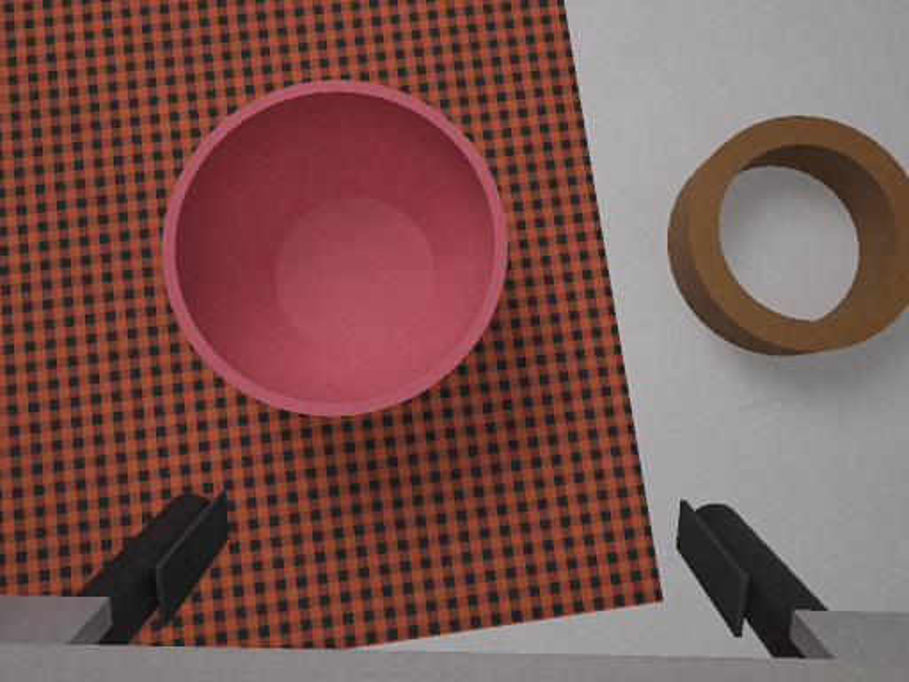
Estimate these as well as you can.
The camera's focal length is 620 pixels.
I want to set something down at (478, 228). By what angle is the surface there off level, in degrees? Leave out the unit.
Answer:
73
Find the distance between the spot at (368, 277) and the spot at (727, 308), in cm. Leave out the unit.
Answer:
15.1
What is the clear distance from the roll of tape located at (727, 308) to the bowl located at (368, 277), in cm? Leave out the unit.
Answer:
8.4
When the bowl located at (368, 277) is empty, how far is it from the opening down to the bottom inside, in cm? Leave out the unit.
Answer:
5.0
